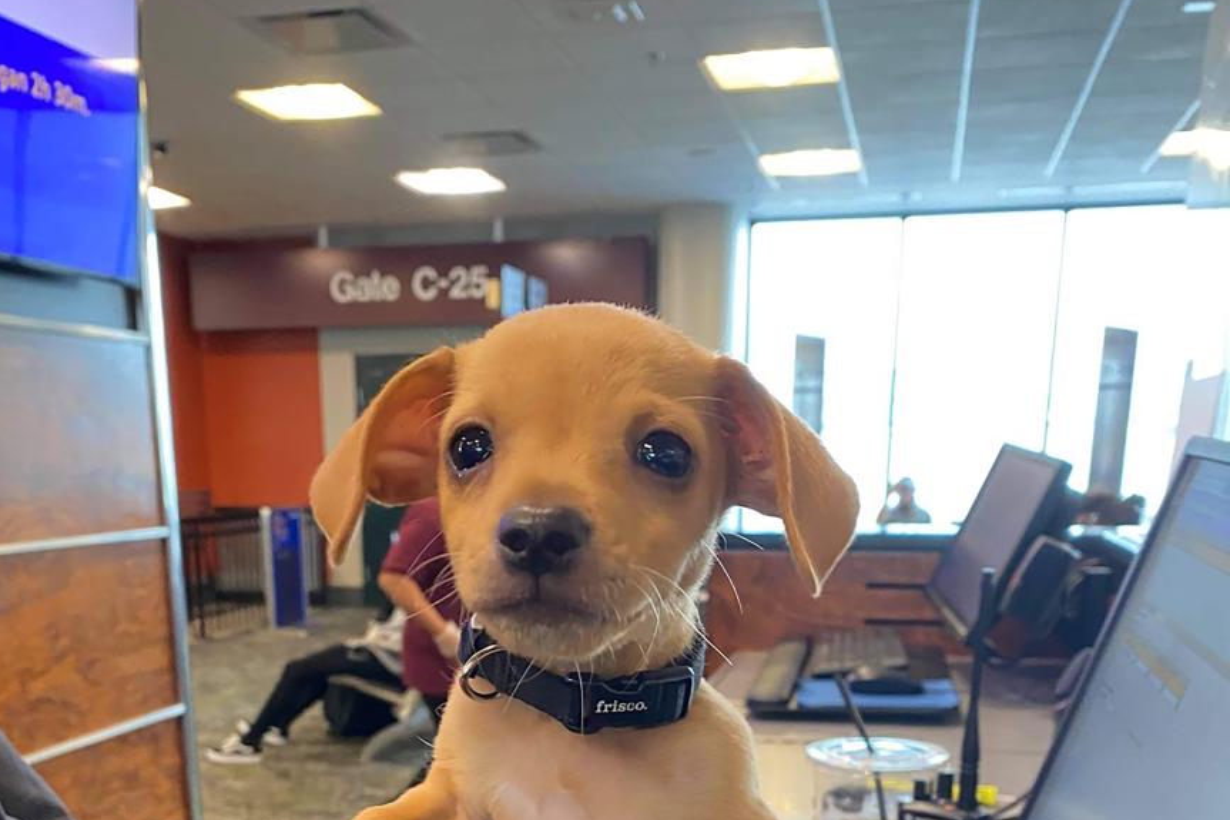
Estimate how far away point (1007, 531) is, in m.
2.053
